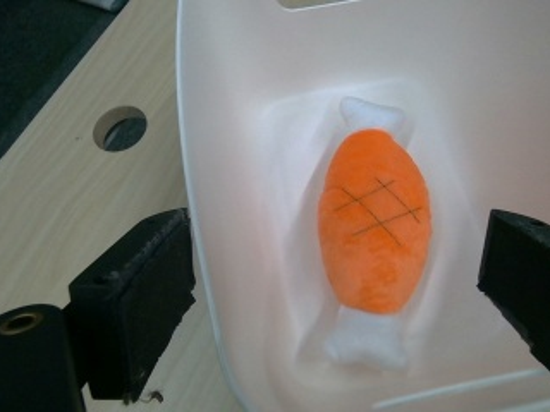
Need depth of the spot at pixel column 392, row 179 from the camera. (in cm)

Around 23.3 cm.

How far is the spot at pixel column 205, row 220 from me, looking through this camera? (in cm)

15.0 cm or so.

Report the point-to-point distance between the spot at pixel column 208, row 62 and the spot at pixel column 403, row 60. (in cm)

approx 17.0 cm

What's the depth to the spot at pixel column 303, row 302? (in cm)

That's 26.5 cm.

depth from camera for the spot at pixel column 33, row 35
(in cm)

It's about 141.9 cm away.

